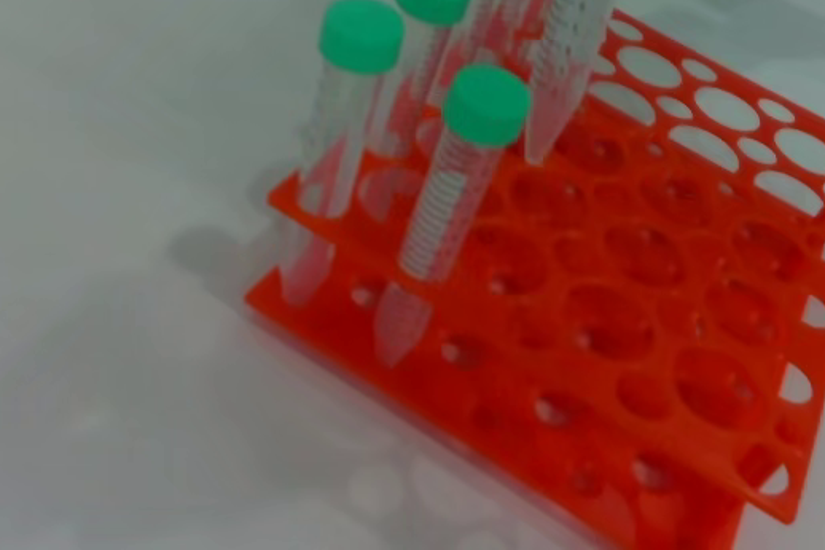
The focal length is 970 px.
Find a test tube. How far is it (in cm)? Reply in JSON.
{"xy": [362, 27], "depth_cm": 23.8}
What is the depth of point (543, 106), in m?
0.329
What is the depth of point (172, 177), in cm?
33.9
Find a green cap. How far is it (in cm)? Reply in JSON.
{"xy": [486, 104], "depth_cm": 23.3}
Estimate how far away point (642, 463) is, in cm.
30.8
